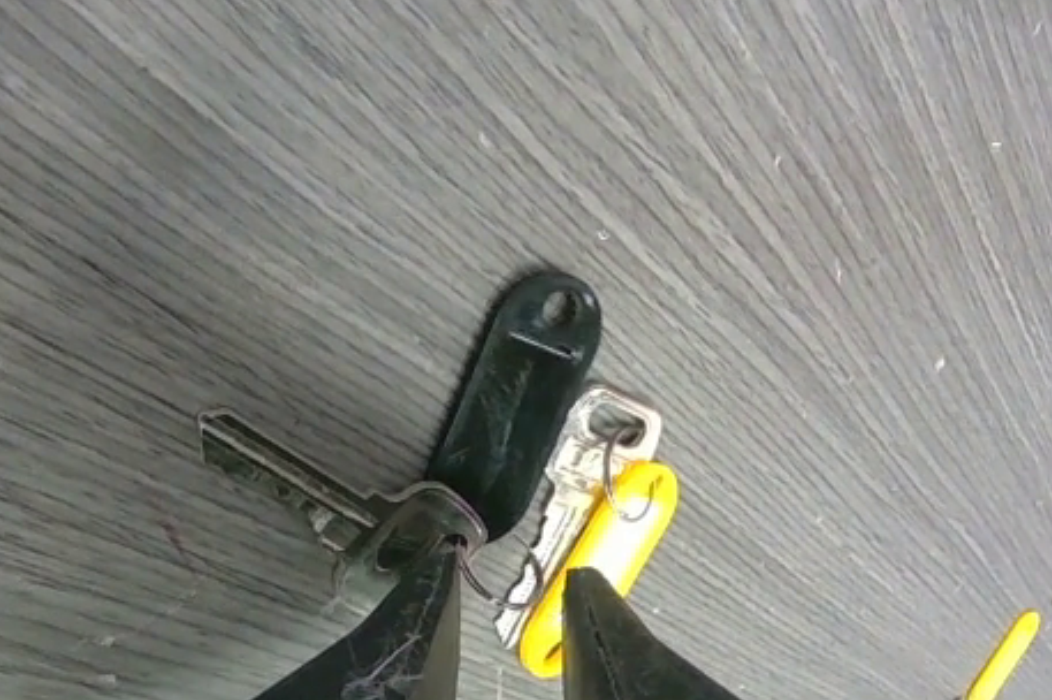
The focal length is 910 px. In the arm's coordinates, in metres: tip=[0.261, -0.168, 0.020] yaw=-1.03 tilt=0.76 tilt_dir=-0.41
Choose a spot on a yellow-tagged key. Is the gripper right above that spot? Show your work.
Yellow-tagged key: at (615, 544)
Spot straight below the gripper: (479, 559)
Gap right in the image ~ 0.031 m
Gap up in the image ~ -0.007 m
Image right, in the arm's axes = (cos(yaw), sin(yaw)) = (cos(-1.03), sin(-1.03)) = (0.515, -0.857)
Image up, in the arm's axes = (-sin(yaw), cos(yaw)) = (0.857, 0.515)
Move = gap right * image right + gap up * image up = 0.031 * (0.515, -0.857) + (-0.007) * (0.857, 0.515) = (0.010, -0.030) m
New position = tip + move = (0.261, -0.168) + (0.010, -0.030) = (0.271, -0.198) m
Length of the move = sqrt(0.010**2 + (-0.030)**2) = 0.032 m
Lined up (within 0.02 m)? 0.032 >= 0.02, so no
